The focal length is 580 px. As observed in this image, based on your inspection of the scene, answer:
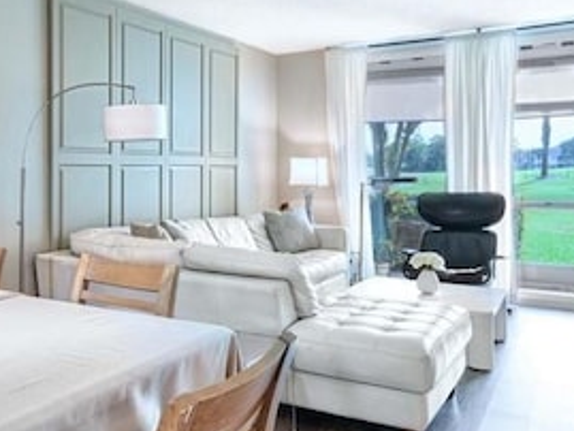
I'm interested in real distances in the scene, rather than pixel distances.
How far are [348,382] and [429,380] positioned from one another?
354mm

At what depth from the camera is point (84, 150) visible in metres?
3.88

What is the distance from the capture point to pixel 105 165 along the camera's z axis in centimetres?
410

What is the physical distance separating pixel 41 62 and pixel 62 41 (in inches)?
9.4

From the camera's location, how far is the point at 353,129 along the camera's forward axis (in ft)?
20.7

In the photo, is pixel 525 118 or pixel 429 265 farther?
pixel 525 118

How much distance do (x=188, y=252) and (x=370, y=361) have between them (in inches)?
39.7

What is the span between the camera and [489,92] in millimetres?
5747

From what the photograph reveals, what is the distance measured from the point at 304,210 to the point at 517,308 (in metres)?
2.08

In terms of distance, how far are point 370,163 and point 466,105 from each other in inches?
43.7

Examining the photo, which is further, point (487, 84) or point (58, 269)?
point (487, 84)

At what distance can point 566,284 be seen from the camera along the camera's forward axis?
6072mm

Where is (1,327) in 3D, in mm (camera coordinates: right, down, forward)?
(-762, 301, 1467)

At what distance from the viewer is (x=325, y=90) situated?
21.4 ft

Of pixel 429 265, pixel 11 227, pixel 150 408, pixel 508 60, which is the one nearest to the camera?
pixel 150 408

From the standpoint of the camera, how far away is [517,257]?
6.04 meters

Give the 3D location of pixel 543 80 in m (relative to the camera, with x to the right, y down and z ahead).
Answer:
(2.26, -1.28, 5.87)

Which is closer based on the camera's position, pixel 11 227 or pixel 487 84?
pixel 11 227

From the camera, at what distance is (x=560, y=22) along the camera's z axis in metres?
5.58

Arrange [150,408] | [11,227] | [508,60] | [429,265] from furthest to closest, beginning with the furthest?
[508,60]
[429,265]
[11,227]
[150,408]

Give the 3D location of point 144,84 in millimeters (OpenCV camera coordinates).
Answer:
(-1160, -1063, 4499)

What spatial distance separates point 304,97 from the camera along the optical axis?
6654 millimetres

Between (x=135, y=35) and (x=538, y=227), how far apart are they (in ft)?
13.4
